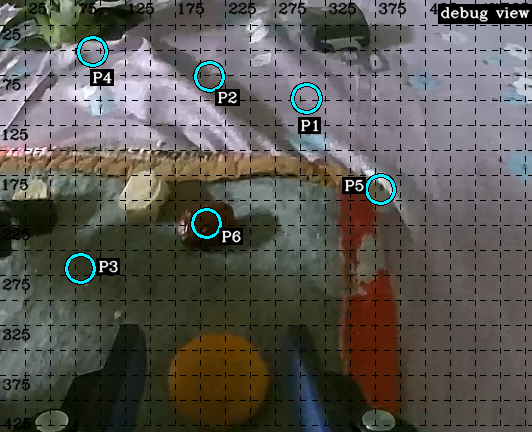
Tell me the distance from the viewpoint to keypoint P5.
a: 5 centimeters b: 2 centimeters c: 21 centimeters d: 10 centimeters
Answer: c
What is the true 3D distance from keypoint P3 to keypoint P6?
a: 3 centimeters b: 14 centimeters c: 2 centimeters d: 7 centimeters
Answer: d
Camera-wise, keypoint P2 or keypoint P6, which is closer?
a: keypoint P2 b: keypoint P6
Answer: b
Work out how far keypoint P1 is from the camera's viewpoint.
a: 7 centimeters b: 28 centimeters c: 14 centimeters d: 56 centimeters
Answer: b
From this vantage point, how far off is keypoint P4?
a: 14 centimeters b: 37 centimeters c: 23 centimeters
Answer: b
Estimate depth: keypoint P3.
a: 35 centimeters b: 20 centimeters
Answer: b
